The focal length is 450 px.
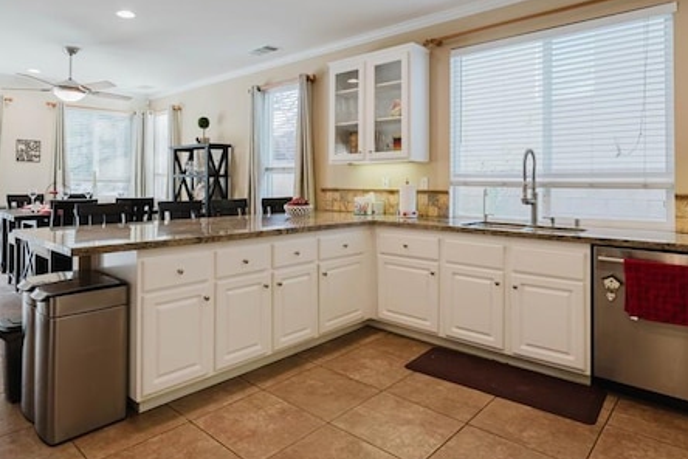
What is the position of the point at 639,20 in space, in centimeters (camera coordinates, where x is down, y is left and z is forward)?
(-142, -197, 324)

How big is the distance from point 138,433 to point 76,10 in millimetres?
3483

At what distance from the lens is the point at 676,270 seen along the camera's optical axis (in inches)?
105

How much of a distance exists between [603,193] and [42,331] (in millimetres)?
3645

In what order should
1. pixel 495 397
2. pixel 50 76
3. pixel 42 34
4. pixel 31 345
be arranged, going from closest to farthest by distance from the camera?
pixel 31 345 → pixel 495 397 → pixel 42 34 → pixel 50 76

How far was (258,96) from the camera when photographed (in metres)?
5.49

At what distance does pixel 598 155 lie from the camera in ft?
11.4

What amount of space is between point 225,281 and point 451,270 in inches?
65.1

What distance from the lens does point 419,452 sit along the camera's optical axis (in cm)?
228

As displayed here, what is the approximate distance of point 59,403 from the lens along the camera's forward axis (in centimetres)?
207

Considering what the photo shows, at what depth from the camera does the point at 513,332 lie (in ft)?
10.6

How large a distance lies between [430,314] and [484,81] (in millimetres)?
1992

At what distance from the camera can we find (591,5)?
11.1ft

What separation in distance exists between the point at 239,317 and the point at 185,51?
356cm

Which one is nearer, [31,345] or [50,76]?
[31,345]

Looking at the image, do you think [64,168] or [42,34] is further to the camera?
[64,168]

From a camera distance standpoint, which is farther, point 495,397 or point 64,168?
point 64,168

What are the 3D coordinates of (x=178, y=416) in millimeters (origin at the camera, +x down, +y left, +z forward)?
(1004, 903, 2444)

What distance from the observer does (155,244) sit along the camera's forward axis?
2.27m

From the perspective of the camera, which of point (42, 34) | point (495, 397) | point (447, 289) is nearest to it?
point (495, 397)

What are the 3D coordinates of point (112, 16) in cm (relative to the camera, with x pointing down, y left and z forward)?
(-195, 212, 376)

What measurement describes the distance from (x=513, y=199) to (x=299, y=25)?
2493mm

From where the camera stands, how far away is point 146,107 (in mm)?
7352
